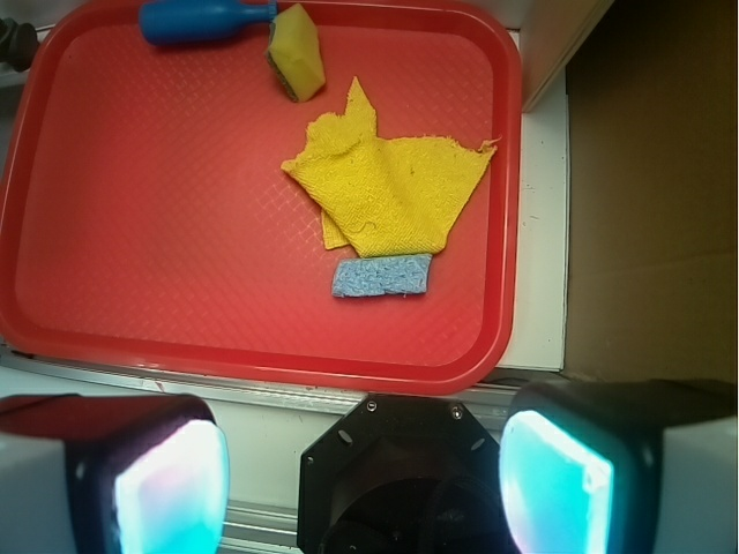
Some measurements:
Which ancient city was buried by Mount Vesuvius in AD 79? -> The Roman city of Pompeii was buried by the eruption.
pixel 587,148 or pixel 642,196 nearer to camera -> pixel 642,196
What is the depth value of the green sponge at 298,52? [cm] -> 26.3
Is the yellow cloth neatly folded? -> No, it is loosely and unevenly folded over itself.
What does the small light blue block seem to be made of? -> Spongy, foam-like material
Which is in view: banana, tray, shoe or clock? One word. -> Tray
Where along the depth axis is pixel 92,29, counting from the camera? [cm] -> 30.9
